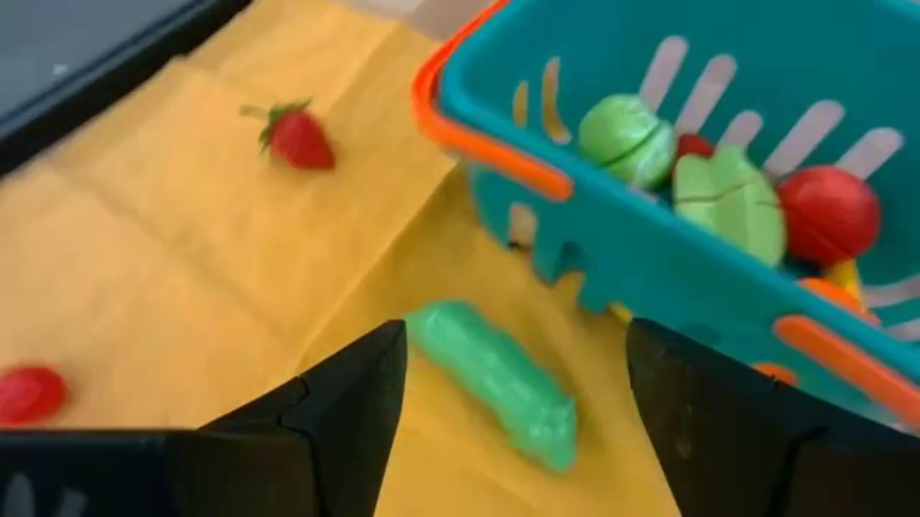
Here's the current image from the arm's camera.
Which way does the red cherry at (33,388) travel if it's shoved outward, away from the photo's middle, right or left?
Left

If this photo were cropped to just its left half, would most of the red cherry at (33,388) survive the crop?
Yes

